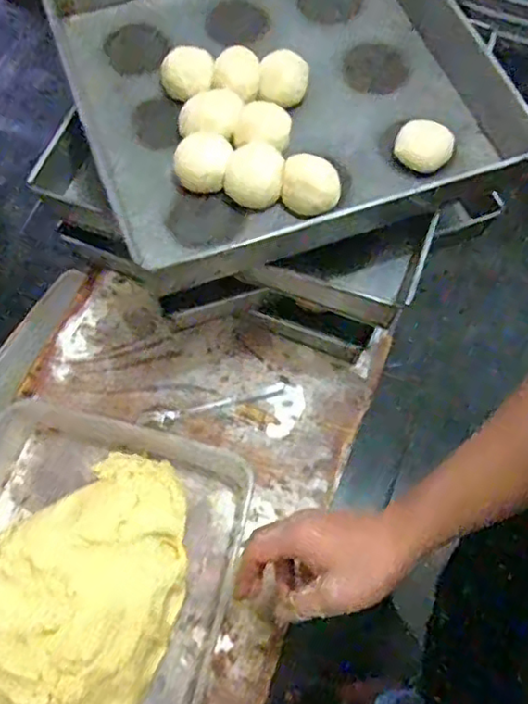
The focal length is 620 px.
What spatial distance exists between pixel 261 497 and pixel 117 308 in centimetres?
30.3

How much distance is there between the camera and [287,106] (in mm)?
673

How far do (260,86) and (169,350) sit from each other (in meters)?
0.329

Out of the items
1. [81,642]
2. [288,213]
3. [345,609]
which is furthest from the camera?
[288,213]

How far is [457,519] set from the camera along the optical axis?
46.2 cm

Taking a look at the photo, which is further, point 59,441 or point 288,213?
point 59,441

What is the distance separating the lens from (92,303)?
0.795 metres

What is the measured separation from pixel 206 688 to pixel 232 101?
0.604 meters

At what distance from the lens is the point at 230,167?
0.616 metres

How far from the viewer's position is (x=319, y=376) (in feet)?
2.534

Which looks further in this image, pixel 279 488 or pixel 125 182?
pixel 279 488

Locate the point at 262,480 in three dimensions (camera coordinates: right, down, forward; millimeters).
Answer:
(-2, 148, 717)

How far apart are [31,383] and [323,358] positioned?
362 mm

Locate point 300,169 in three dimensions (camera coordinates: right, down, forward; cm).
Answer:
(3.7, -18.3, 61.1)

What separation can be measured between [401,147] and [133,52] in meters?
0.330

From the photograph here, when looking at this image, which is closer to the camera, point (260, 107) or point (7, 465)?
point (260, 107)

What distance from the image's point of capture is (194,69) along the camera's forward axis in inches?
26.25

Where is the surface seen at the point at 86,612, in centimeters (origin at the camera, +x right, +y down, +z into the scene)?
(-16.0, 23.5, 56.2)

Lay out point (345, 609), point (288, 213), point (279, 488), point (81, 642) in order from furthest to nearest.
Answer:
point (279, 488) → point (288, 213) → point (81, 642) → point (345, 609)

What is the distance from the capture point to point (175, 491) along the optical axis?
0.648 meters

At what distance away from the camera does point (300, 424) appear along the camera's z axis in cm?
73.6

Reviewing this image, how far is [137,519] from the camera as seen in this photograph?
61.0cm

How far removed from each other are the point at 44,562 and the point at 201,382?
271 millimetres
